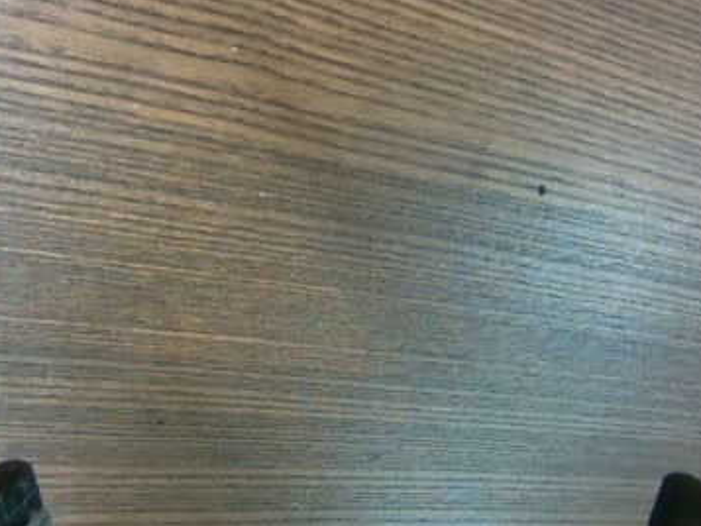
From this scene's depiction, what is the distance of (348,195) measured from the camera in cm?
15.4

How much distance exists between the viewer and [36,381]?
14.0 cm

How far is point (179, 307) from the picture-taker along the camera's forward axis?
0.146 m

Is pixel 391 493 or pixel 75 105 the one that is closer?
pixel 75 105

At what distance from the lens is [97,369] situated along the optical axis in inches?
5.64

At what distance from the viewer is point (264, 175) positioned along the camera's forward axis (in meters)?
0.146

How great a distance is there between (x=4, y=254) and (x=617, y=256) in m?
0.157

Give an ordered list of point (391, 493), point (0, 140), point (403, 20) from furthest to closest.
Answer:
point (391, 493) → point (403, 20) → point (0, 140)

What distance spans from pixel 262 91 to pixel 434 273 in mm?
63

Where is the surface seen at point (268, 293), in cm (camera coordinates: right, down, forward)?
(-2.0, 0.7, 15.2)

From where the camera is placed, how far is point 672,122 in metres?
0.179

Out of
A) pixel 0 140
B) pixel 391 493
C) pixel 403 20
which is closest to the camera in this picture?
pixel 0 140

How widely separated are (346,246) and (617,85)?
0.086m

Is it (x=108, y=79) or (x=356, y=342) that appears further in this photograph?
(x=356, y=342)

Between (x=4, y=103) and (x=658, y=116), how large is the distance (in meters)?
0.163

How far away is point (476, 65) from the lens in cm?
15.7

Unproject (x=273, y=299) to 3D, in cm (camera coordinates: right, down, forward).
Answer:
(-1.8, 0.9, 15.3)

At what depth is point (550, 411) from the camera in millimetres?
187

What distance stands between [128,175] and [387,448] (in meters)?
0.096

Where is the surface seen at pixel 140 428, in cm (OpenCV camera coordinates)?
(-4.9, 3.9, 14.9)

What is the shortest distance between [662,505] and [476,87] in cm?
10.4

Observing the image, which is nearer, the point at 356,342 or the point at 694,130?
the point at 356,342

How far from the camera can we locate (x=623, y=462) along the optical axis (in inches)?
7.90
